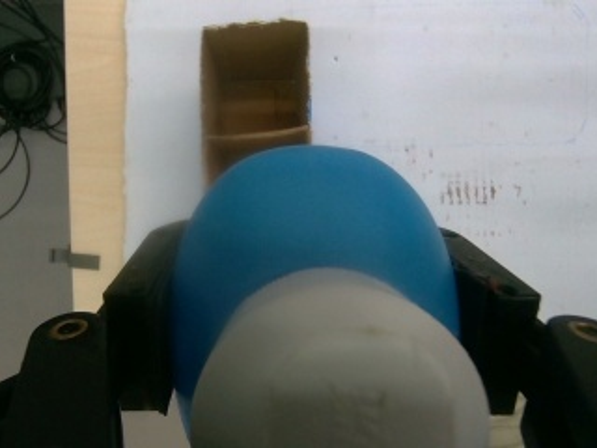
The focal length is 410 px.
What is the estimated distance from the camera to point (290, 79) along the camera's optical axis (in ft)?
1.677

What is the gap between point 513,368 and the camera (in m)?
0.081

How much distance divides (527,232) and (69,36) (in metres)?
0.660

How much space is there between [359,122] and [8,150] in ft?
3.927

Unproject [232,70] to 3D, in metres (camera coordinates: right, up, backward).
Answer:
(-0.078, 0.181, -0.470)

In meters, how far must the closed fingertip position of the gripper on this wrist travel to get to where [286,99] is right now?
0.433

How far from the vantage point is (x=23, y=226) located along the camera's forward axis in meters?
1.211

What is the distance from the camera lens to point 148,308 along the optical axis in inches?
2.81

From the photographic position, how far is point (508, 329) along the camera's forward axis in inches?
3.11

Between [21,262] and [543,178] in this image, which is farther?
[21,262]

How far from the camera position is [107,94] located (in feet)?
1.737

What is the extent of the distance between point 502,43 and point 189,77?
404mm

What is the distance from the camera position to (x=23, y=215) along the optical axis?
3.969 ft

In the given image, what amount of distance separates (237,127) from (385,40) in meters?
0.218

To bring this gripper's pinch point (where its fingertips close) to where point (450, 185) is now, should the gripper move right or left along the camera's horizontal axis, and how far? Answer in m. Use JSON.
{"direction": "right", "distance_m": 0.195}

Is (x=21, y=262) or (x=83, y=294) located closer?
(x=83, y=294)

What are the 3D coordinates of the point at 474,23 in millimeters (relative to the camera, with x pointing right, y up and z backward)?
(222, 255, -534)

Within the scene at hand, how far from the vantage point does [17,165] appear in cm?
119.8

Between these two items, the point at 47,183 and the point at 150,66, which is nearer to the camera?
the point at 150,66

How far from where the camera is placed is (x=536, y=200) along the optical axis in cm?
54.8

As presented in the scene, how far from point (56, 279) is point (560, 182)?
1317mm

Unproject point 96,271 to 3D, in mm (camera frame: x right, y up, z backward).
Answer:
(-285, -67, -545)

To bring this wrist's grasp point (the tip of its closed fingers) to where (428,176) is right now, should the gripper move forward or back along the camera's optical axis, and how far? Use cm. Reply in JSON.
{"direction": "forward", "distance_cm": 42.3}

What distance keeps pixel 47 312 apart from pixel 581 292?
135.8 cm

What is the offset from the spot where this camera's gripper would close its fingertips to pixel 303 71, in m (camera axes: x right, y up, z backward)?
(0.005, 0.157, -0.286)
